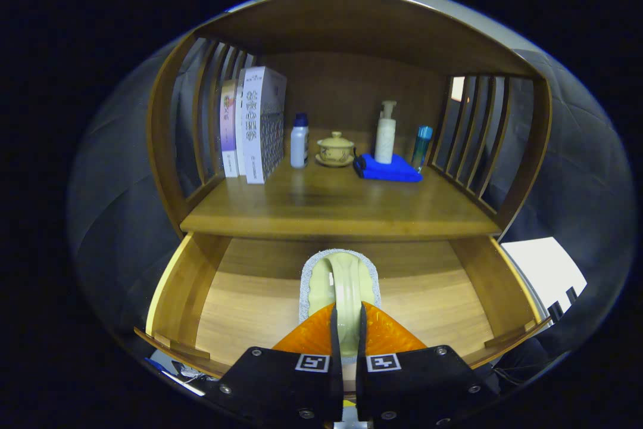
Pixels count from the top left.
[request] Which sits in front relative to the camera, the teal bottle at <420, 146> or the countertop stand books at <253, 126>?
[reply] the countertop stand books
[request] how wide would u say the lidded tea cup at <336, 149> is
Roughly is fine.
[reply] approx. 0.07 m
[request] How much distance lies between the pump bottle at <385, 134> and the blue cloth at <388, 168>, point to point? Roughly is fine.
[reply] approx. 0.10 m
[request] The pump bottle at <385, 134> vs the blue cap at <301, 120>, which is nearer the lens?
[reply] the blue cap
[request] The countertop stand books at <253, 126> to the teal bottle at <420, 146>, how far? Roughly is fine.
[reply] approx. 0.36 m
